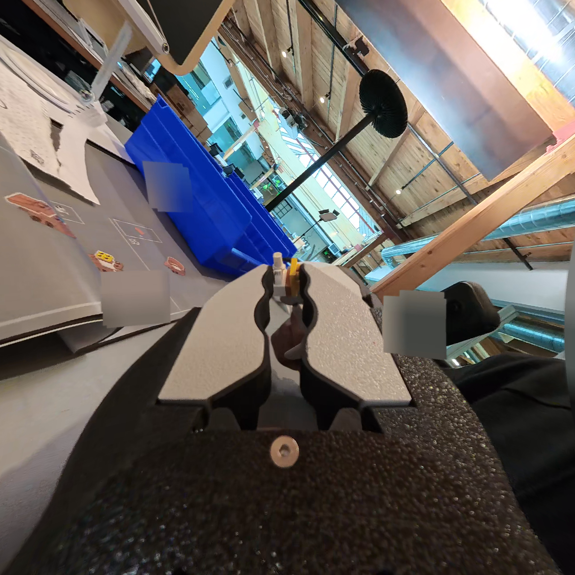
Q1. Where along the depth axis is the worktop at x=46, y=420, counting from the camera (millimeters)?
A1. From the viewpoint of this photo, the worktop at x=46, y=420 is 102 mm away.

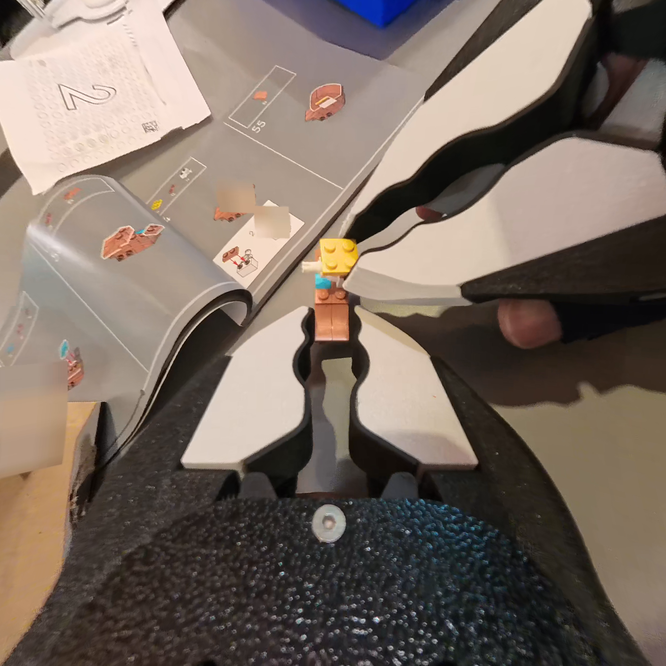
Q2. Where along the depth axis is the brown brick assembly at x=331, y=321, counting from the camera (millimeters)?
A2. From the viewpoint of this photo, the brown brick assembly at x=331, y=321 is 128 mm away.

